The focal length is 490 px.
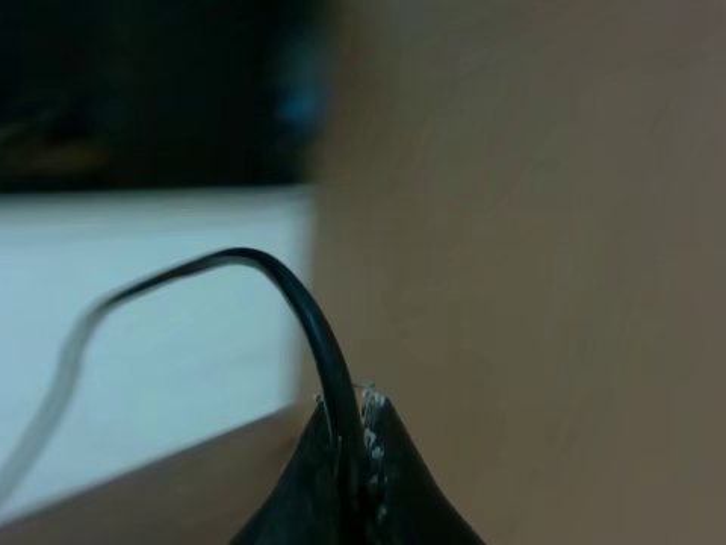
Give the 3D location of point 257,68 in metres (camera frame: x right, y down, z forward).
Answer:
(-0.132, -0.255, 0.608)

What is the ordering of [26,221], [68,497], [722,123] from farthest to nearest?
[68,497], [26,221], [722,123]

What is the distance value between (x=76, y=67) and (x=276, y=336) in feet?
1.492

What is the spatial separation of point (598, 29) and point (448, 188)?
0.662ft

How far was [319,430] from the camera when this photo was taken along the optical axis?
3.19 inches

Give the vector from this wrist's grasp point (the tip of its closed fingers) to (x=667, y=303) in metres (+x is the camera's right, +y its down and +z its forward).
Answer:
(0.256, -0.009, 0.319)

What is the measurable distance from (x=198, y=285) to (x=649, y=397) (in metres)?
0.524

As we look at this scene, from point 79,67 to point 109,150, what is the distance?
8.6 centimetres

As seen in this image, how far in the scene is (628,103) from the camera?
16.10 inches

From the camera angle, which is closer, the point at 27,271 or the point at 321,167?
the point at 27,271

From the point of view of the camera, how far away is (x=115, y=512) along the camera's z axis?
623mm

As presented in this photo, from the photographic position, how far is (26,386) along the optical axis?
1.770ft

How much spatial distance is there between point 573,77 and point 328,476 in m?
0.460

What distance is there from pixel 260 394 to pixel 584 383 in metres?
0.509

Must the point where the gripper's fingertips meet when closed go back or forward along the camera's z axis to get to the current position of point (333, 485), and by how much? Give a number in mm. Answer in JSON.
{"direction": "back", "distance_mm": 30}

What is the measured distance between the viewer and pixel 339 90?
642 millimetres

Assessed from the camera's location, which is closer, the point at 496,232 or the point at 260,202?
the point at 496,232

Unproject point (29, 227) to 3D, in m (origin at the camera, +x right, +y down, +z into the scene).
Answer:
(-0.344, -0.046, 0.490)

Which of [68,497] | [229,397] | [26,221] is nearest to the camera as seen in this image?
[26,221]

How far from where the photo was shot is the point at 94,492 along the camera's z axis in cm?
64.4

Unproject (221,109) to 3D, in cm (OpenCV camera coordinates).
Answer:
(-17.4, -20.0, 59.5)

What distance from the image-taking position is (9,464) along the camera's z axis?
0.555 m

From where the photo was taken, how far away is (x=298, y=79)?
65.3 cm

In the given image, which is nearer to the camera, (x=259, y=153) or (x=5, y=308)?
(x=5, y=308)

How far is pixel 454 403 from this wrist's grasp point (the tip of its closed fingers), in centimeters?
53.0

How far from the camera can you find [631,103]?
16.03 inches

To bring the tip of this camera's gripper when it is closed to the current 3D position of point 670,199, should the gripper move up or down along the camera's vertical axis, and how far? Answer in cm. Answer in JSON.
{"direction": "up", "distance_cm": 9.3}
